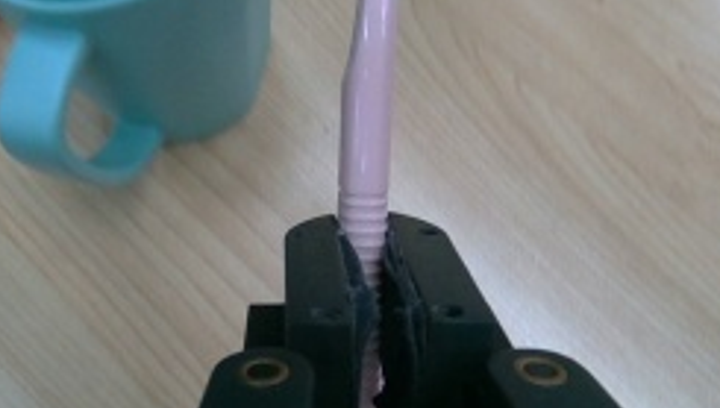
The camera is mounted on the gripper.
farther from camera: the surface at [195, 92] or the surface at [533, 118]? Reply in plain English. Looks like the surface at [533, 118].
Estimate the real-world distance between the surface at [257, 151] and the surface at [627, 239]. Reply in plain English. It comes to 5.4 inches.
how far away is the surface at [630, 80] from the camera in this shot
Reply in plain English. Its depth is about 10.0 inches.
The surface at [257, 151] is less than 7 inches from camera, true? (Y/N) N.
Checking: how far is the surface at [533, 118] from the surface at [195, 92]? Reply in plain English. Around 5.0 inches.
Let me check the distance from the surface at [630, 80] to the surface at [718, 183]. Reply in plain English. Estimated: 1.9 inches.
